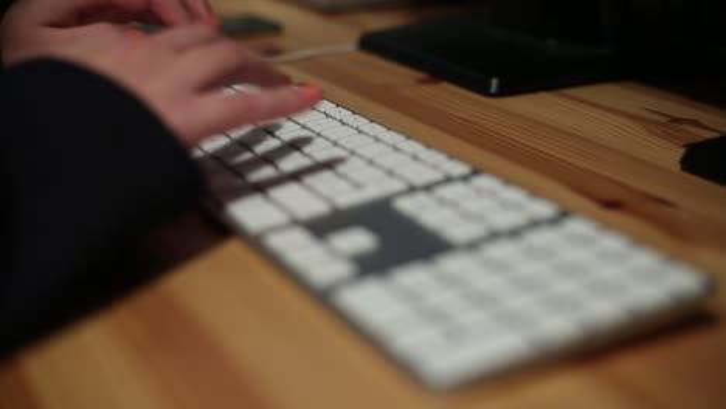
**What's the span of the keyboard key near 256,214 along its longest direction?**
3.2 cm

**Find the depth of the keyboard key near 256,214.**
60.5 cm

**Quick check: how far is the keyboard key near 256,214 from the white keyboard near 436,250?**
9.8 cm

